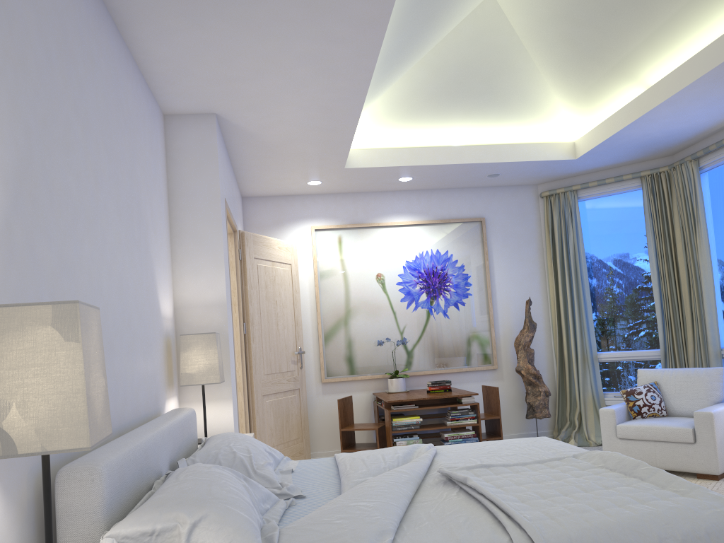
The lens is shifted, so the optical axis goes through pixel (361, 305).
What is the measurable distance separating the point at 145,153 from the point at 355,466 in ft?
6.06

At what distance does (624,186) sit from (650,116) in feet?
4.50

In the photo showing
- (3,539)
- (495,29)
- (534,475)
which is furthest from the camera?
(495,29)

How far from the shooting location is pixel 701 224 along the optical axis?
5070 millimetres

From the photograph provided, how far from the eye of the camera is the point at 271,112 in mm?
3803

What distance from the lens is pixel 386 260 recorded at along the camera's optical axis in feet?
19.5

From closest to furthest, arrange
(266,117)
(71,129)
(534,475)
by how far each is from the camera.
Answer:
(71,129) < (534,475) < (266,117)

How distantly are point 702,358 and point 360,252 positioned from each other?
10.1ft

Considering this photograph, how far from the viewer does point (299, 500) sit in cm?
233

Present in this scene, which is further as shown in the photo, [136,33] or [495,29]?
[495,29]

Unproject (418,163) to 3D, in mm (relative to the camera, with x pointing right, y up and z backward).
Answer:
(471, 1171, -5184)

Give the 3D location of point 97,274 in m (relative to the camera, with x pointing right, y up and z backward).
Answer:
(-0.92, 0.11, -2.19)

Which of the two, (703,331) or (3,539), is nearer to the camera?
(3,539)

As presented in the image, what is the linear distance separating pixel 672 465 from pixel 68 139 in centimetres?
418

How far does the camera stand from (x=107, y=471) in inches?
62.7

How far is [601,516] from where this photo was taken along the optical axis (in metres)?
1.77

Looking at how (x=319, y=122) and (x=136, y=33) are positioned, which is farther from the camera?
(x=319, y=122)

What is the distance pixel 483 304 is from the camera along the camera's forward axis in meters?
6.02

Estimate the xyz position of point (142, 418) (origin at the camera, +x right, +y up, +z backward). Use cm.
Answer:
(-95, -49, -270)

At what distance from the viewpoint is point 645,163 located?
558 cm

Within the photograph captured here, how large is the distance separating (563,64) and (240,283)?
2.94 meters

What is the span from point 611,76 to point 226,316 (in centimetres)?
322

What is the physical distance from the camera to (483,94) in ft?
16.3
